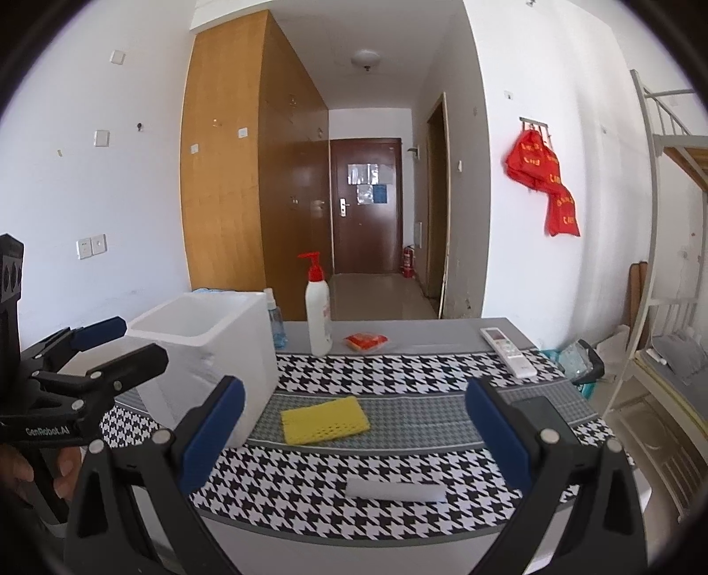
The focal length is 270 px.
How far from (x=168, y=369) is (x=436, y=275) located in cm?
285.3

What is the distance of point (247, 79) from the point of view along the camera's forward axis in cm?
112.3

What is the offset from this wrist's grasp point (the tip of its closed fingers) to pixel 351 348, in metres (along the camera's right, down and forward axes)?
(-0.007, 0.060, 0.419)

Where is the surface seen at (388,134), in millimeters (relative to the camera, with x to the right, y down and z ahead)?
(485, -2401, 3350)

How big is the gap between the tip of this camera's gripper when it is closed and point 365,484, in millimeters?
196

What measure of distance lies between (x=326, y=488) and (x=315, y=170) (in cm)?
305.0

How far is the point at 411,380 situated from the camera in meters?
0.439

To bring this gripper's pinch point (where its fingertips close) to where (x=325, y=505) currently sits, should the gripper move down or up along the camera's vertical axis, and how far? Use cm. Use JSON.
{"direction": "down", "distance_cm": 17.9}

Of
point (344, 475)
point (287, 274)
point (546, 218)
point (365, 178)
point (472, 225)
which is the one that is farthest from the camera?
point (365, 178)

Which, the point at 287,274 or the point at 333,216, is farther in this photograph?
the point at 333,216

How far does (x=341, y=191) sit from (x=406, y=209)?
0.980 meters

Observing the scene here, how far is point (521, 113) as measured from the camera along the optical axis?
1.003 m

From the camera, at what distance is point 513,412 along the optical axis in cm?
7.5

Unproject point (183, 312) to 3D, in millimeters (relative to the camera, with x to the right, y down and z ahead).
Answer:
(-289, 20, 394)

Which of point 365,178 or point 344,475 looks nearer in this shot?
point 344,475

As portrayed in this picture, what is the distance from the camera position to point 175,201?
1352mm

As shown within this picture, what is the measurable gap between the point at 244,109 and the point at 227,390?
1711 millimetres

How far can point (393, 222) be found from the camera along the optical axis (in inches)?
149.20

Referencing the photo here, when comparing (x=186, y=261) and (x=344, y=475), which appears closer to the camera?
(x=344, y=475)

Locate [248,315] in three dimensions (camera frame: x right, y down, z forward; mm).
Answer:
(-139, 18, 337)

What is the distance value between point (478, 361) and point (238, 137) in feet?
5.291

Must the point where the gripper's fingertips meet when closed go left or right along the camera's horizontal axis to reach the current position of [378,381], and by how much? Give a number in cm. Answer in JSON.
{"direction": "right", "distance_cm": 3.8}

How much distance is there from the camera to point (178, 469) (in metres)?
0.054

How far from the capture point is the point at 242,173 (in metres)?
1.341

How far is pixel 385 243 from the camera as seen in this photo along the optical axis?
3901 millimetres

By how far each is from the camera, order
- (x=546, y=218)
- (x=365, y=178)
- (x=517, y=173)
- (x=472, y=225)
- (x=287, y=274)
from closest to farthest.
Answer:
(x=517, y=173), (x=546, y=218), (x=472, y=225), (x=287, y=274), (x=365, y=178)

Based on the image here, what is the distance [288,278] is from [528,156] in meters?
1.767
